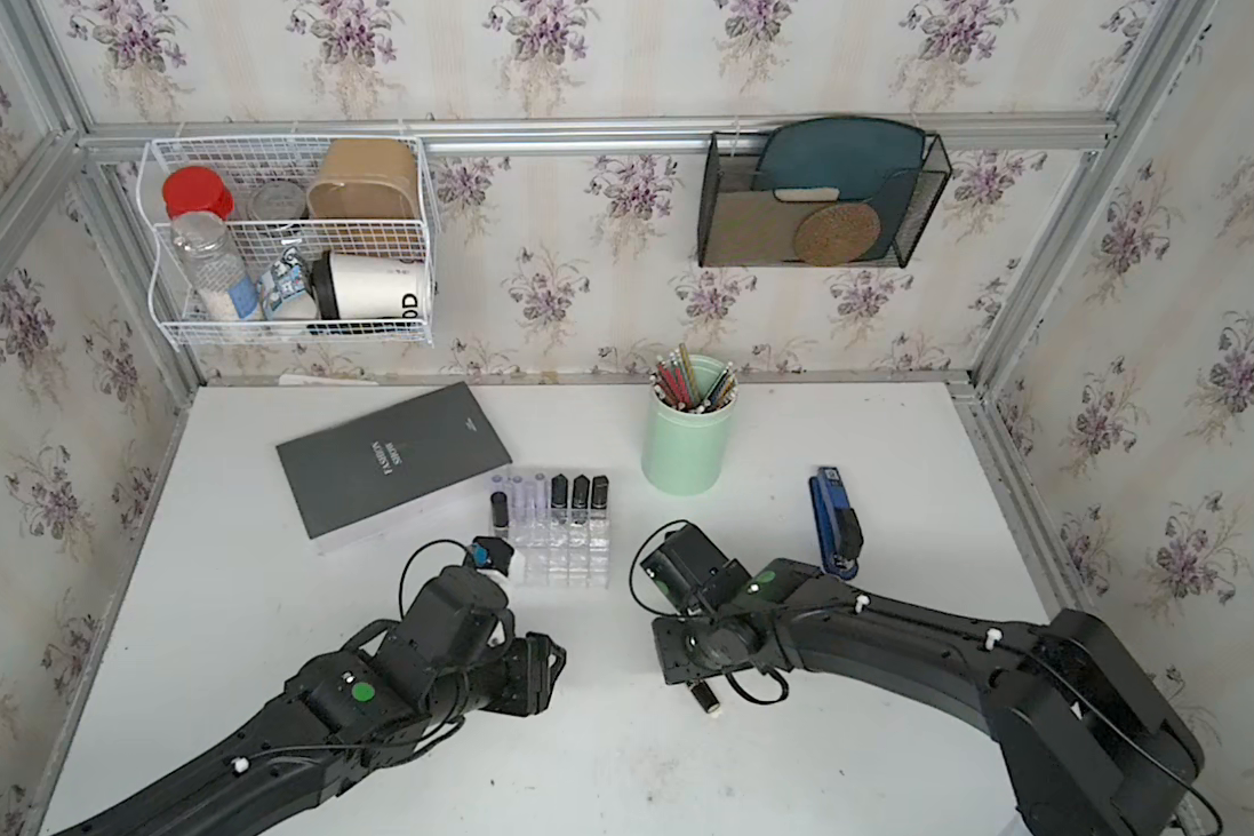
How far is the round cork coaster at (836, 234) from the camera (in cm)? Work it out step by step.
True span ≈ 9.6 cm
Edges: (795, 245), (877, 222)
Span in pixels = sqrt((877 - 795)^2 + (245 - 222)^2) = 85 px
Focal length ≈ 840 px
Depth = focal length * true span / span in pixels = 840 * 9.6 / 85 = 94.9 cm
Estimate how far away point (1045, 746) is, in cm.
45.1
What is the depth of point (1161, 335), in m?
0.935
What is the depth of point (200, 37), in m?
0.899
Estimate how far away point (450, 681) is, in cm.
64.0
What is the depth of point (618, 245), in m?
1.117
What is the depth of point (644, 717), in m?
0.906
